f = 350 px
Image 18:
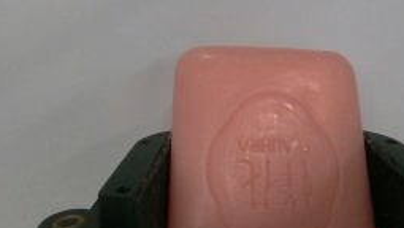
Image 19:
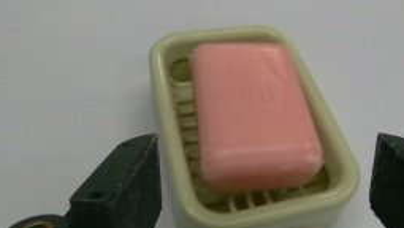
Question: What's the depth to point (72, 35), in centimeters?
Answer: 25.0 centimeters.

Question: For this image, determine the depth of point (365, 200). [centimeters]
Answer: 17.6 centimeters.

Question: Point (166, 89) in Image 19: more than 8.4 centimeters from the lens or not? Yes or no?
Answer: Yes.

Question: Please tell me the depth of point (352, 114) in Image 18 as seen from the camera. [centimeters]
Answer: 8.6 centimeters.

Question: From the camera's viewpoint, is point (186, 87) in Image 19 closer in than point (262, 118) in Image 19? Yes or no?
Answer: No.

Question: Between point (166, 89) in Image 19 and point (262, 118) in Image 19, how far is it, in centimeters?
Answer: 5.4 centimeters.

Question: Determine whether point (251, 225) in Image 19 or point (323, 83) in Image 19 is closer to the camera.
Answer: Point (251, 225) in Image 19.

